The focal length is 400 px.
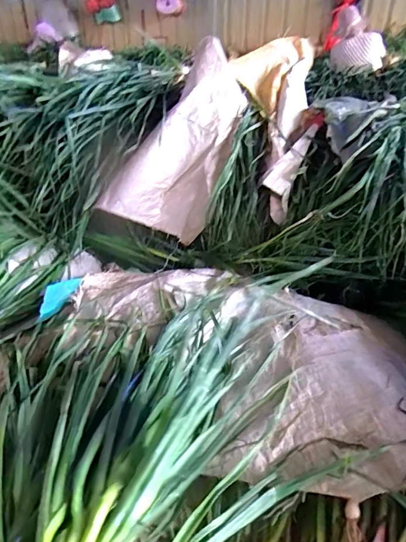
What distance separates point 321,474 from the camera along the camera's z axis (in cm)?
44.9

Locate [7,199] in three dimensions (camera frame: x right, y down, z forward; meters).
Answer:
(-0.504, -0.184, 1.034)

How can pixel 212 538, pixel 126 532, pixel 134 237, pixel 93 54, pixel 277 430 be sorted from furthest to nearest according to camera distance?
pixel 93 54 > pixel 134 237 > pixel 277 430 > pixel 212 538 > pixel 126 532

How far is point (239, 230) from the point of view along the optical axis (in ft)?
3.19

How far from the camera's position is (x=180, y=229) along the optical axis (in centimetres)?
104.4

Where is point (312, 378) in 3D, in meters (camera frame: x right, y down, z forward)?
(0.155, 0.152, 0.565)

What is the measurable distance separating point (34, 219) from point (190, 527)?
85.1 cm

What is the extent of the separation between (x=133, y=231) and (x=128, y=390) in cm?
64.4

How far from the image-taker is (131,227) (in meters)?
1.07

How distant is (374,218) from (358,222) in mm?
33

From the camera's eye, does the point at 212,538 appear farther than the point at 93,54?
No

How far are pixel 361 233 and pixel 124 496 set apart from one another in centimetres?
71.4

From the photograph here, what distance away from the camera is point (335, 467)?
0.45 m

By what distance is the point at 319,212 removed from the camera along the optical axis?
884 mm

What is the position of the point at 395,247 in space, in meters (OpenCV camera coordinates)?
(0.400, -0.049, 0.831)

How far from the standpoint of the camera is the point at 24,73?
44.38 inches

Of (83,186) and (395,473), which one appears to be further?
(83,186)

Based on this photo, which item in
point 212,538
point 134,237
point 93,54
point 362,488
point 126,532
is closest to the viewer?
point 126,532

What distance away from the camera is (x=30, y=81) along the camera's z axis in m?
1.13

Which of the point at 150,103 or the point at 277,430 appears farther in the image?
the point at 150,103

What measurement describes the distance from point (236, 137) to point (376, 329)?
58.4cm

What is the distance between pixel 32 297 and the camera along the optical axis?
812mm

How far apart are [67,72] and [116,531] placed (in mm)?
1194
